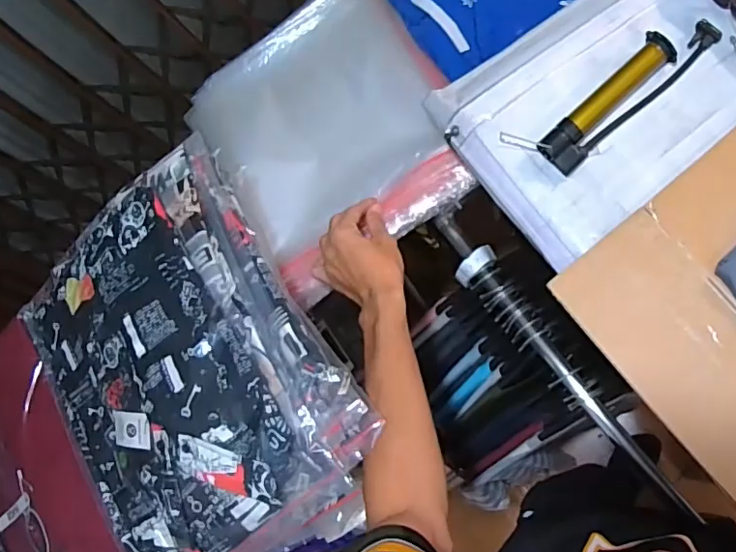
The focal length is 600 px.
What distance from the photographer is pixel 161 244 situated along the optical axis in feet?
1.947

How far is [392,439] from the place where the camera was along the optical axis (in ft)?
1.716

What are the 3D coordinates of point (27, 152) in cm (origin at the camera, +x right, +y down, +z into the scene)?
(-110.7, -33.1, 162.2)

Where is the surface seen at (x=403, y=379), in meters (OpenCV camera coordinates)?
(0.031, 0.098, 0.564)

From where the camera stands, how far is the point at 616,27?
23.47 inches

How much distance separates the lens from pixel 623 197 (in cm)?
55.6

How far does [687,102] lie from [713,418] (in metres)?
0.340

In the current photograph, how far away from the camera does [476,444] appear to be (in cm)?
86.3

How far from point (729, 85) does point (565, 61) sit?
0.624ft

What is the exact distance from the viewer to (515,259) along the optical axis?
769 mm

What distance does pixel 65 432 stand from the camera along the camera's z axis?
0.607 metres

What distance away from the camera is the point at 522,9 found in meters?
0.728

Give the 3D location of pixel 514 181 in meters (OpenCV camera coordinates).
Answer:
(0.151, -0.099, 0.600)

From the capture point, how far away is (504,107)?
2.015 ft
